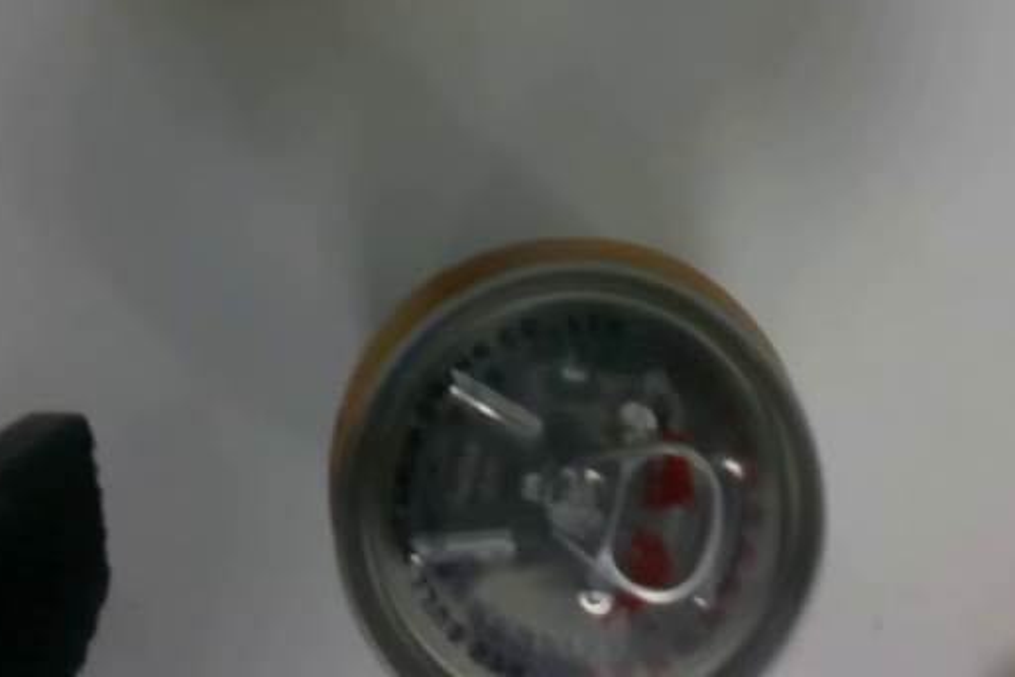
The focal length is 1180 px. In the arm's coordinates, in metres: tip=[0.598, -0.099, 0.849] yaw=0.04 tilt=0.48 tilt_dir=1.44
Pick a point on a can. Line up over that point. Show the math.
Can: pixel (579, 489)
Spot straight below the gripper: (584, 481)
Gap right in the picture ~ -0.001 m
Gap up in the picture ~ -0.001 m
Picture right, in the arm's axes = (cos(yaw), sin(yaw)) = (cos(0.04), sin(0.04)) = (0.999, 0.040)
Picture up, in the arm's axes = (-sin(yaw), cos(yaw)) = (-0.040, 0.999)
Move = gap right * picture right + gap up * picture up = -0.001 * (0.999, 0.040) + (-0.001) * (-0.040, 0.999) = (-0.001, -0.001) m
Goal = tip + move = (0.598, -0.099) + (-0.001, -0.001) = (0.597, -0.100) m
Distance to move = sqrt((-0.001)**2 + (-0.001)**2) = 0.001 m
Lined up to begin with (within 0.02 m)? 0.001 < 0.02, so yes
